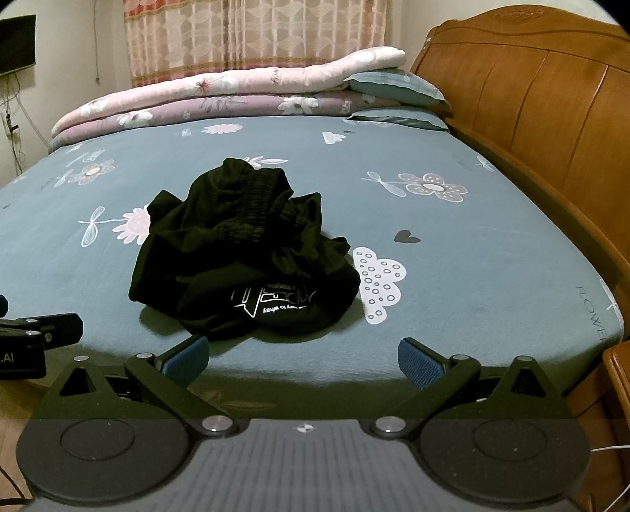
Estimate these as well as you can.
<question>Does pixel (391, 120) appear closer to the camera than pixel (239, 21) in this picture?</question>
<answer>Yep</answer>
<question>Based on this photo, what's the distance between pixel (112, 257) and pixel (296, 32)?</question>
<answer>96.1 inches</answer>
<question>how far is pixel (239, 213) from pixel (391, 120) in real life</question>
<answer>39.3 inches</answer>
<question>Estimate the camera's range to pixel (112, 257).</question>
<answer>15.5 inches</answer>
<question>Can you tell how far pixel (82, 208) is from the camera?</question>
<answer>20.2 inches</answer>
